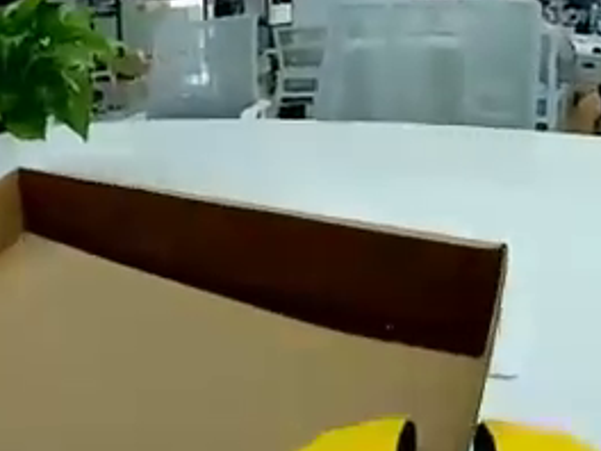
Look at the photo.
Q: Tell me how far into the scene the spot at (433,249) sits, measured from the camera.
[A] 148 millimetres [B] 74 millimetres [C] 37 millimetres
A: A
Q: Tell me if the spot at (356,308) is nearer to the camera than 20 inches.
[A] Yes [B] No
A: A
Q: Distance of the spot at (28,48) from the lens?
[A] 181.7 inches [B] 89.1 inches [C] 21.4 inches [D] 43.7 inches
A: C
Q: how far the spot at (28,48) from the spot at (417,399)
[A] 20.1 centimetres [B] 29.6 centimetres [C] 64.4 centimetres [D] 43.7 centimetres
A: C
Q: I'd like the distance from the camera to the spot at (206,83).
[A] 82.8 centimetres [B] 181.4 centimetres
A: B
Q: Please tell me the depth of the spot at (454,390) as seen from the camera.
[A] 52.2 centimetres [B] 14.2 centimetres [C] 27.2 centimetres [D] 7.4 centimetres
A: B
